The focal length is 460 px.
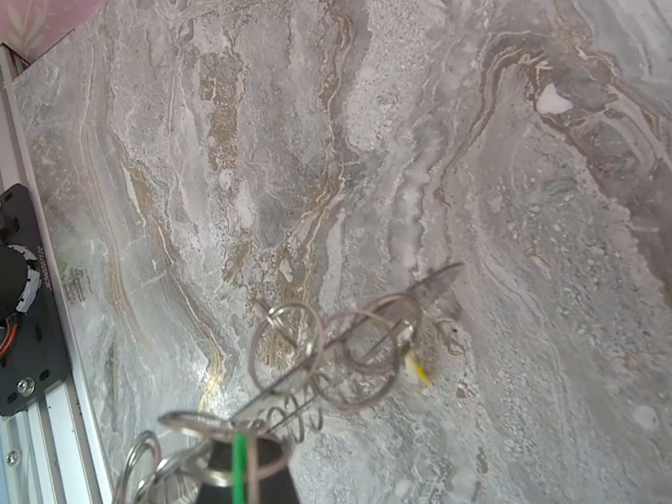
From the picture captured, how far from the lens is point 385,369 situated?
306 mm

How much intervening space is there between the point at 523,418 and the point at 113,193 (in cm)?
34.3

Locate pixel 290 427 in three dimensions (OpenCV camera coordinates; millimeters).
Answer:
(-32, 105, 308)

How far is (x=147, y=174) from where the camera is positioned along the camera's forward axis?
1.251 ft

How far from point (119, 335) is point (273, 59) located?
254mm

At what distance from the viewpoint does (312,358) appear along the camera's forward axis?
1.037 ft

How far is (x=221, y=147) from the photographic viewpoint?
0.372m

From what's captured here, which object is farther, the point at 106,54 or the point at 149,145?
the point at 106,54

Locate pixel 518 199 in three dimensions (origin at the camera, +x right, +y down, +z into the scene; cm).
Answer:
(11.1, -3.3, 31.6)

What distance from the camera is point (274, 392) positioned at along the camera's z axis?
0.315m

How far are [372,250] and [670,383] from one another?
162 mm

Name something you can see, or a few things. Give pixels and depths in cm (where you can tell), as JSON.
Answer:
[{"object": "keyring", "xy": [337, 361]}, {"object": "yellow key", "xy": [418, 369], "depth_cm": 30.3}]

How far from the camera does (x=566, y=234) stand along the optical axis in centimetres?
30.6

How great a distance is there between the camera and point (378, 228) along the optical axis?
32.9 centimetres

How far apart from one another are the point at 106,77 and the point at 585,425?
463mm

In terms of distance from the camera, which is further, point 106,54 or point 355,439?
point 106,54

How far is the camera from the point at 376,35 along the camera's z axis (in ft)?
1.208

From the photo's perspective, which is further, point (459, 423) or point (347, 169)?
point (347, 169)
